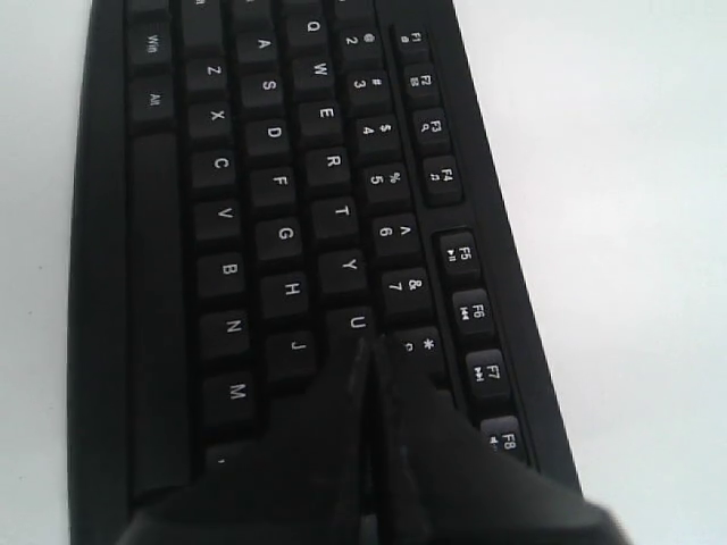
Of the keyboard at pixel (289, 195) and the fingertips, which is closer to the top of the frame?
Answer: the keyboard at pixel (289, 195)
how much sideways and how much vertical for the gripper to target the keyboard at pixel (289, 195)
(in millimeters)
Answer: left: 25 mm, up: 26 mm
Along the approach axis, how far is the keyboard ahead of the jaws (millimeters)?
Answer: 80 mm
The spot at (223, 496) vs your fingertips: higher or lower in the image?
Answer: lower
